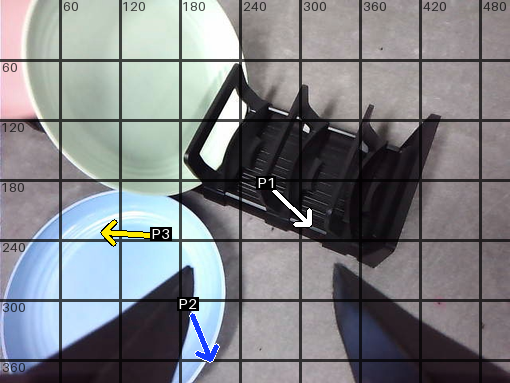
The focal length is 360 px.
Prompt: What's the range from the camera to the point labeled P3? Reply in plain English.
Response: Around 358mm.

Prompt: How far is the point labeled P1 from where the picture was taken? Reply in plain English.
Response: Somewhere near 326mm.

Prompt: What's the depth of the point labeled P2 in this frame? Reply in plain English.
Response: I'd say 315mm.

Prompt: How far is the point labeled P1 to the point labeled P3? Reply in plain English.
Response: About 203mm.

